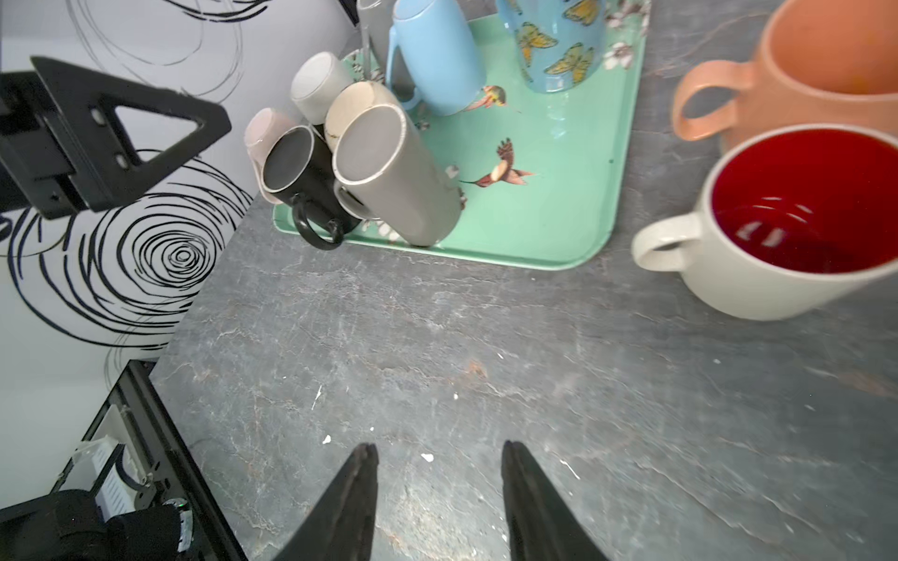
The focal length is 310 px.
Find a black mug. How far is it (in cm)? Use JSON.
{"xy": [297, 172], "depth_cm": 32.5}
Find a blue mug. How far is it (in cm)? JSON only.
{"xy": [431, 36], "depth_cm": 31.9}
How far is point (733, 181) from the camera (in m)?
0.193
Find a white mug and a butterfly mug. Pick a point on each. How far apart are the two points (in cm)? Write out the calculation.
White mug: at (322, 78), depth ~ 34.9 cm
Butterfly mug: at (556, 30), depth ~ 27.9 cm
Offset across the image ~ 23.4 cm
Depth offset = 34.9 - 27.9 = 7.0 cm
Total distance = sqrt(offset across the image**2 + depth offset**2) = sqrt(23.4**2 + 7.0**2) = 24.4 cm
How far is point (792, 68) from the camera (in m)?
0.208
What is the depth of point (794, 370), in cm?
19.8
